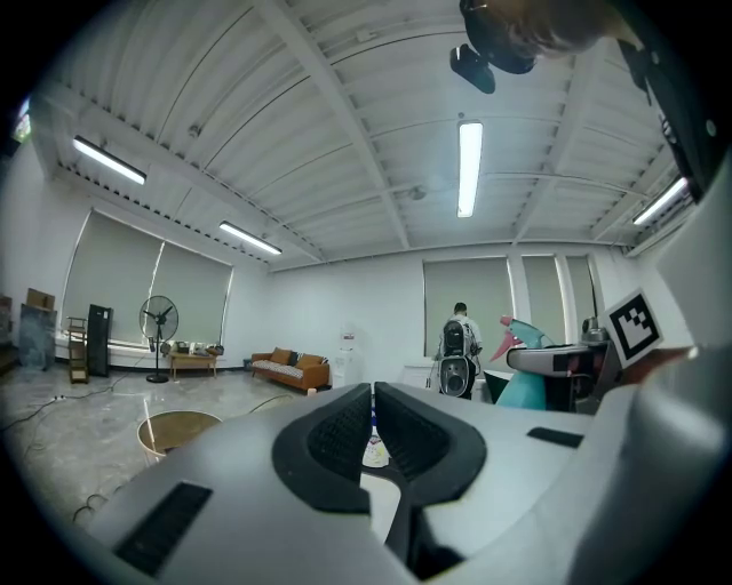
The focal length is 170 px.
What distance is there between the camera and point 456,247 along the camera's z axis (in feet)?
9.478

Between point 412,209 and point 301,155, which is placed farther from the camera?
point 412,209

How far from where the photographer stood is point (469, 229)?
8.296ft

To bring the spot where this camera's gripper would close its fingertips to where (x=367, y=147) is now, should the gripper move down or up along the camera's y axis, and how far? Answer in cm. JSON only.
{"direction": "up", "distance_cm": 128.3}

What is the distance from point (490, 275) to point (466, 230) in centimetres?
90.2

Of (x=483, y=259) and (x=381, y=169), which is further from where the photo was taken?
(x=483, y=259)

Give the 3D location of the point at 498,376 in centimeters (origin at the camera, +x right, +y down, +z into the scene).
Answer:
(171.9, 110.0, 183.4)

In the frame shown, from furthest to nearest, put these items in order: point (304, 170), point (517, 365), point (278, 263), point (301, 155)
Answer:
point (278, 263), point (304, 170), point (301, 155), point (517, 365)

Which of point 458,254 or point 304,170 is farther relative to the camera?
point 458,254

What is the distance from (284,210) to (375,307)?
225.4 cm

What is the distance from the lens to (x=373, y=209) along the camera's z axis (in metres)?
2.311

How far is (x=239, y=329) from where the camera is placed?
11.823 ft

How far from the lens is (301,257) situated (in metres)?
3.945

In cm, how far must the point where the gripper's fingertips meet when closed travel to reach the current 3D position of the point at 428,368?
242.2

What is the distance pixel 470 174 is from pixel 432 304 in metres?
2.111

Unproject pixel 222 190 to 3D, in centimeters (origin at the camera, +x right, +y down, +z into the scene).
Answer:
(-189.5, -135.1, 165.5)

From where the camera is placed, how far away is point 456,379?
5.590ft

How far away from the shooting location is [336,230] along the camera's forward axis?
2852mm

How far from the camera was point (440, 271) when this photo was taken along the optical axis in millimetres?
2963

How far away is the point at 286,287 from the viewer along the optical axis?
4.098m

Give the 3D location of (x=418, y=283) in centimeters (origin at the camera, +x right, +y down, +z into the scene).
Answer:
(89.8, -17.1, 301.7)

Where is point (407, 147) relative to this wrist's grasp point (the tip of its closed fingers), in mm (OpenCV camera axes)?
(374, -1453, 1236)

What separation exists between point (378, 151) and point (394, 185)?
49.4 centimetres

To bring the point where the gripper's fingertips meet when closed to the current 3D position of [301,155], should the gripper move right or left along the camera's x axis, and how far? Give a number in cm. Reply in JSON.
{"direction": "left", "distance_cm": 69.8}

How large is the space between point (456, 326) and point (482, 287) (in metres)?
1.336

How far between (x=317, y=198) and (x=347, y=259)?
1.650 metres

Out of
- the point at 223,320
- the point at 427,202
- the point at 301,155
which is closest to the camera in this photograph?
the point at 301,155
